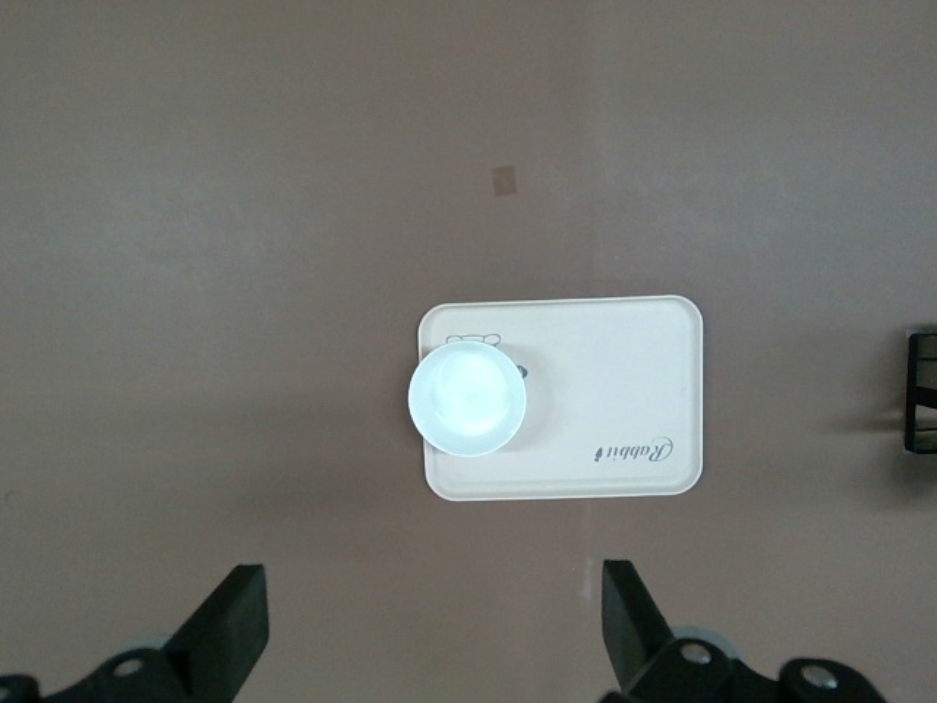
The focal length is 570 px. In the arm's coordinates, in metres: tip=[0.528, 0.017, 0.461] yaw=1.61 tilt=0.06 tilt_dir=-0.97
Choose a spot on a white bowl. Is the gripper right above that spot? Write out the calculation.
White bowl: pixel (466, 399)
Going straight down, the gripper lands at: (486, 365)
Offset right in the picture ≈ -0.022 m
Offset up in the picture ≈ -0.036 m
Picture right, in the arm's axes = (cos(yaw), sin(yaw)) = (cos(1.61), sin(1.61)) = (-0.039, 0.999)
Picture up, in the arm's axes = (-sin(yaw), cos(yaw)) = (-0.999, -0.039)
Move = offset right × picture right + offset up × picture up = -0.022 × (-0.039, 0.999) + (-0.036) × (-0.999, -0.039) = (0.037, -0.021) m
New position = tip + move = (0.528, 0.017) + (0.037, -0.021) = (0.565, -0.004) m
Length of the move = √(0.037² + (-0.021)²) = 0.043 m
Lined up (within 0.02 m)? 0.043 ≥ 0.02, so no
